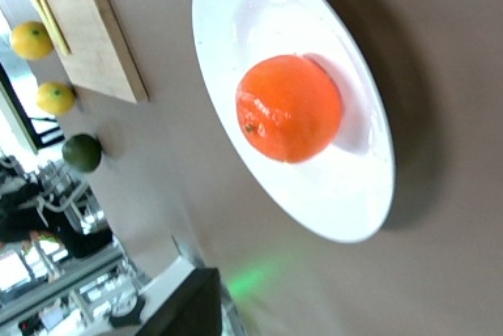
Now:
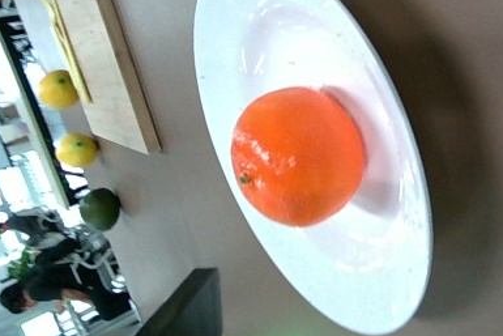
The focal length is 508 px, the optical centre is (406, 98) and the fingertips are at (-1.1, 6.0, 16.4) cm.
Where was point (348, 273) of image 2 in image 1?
[329, 198]
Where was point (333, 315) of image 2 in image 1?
[318, 230]
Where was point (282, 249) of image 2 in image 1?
[277, 181]
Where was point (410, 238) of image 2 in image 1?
[378, 170]
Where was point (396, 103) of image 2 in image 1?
[366, 71]
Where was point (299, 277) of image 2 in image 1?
[290, 202]
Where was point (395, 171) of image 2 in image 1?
[365, 120]
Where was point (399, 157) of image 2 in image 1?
[368, 110]
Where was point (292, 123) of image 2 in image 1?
[286, 86]
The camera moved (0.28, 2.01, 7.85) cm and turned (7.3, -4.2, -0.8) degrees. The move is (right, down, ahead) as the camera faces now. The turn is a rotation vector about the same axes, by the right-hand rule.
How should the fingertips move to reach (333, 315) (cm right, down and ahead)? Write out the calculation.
Match in image 1: (318, 230)
Lens distortion: small
Without the rotation = (318, 230) rotated by (-7.3, 4.2, 0.8) degrees = (351, 299)
Parallax in x = 351 - 333 = 18 px
Pixels from centre = 351 - 406 = -55 px
Depth = (focal length * move right - pixels from centre * move ahead) / parallax = (508 * 0.28 - (-55) * 7.85) / 18 = (142.24 - (-431.75)) / 18 = 573.99 / 18 = 31.9 cm
Right of the camera = (x - centre x) * depth / focal length = (333 - 406) * 31.9 / 508 = -4.6 cm
Down from the camera = (y - centre y) * depth / focal length = (315 - 98) * 31.9 / 508 = 13.6 cm
From the fingertips = (right, down, depth) - fingertips = (-4.6, 13.6, 31.9) - (-1.1, 6.0, 16.4) = (-3.5, 7.6, 15.5) cm
Between the fingers? no
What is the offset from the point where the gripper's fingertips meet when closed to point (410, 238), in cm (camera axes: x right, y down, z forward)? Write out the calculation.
Match in image 1: (378, 170)
Lens distortion: small
Without the rotation = (378, 170) rotated by (-7.3, 4.2, 0.8) degrees = (414, 237)
Parallax in x = 414 - 410 = 4 px, too small to triangulate
Depth by eye ≈ 25.2 cm
Right of the camera = (x - centre x) * depth / focal length = (410 - 406) * 25.2 / 508 = 0.2 cm
Down from the camera = (y - centre y) * depth / focal length = (238 - 98) * 25.2 / 508 = 6.9 cm
From the fingertips = (right, down, depth) - fingertips = (0.2, 6.9, 25.2) - (-1.1, 6.0, 16.4) = (1.3, 0.9, 8.8) cm
Between the fingers? no
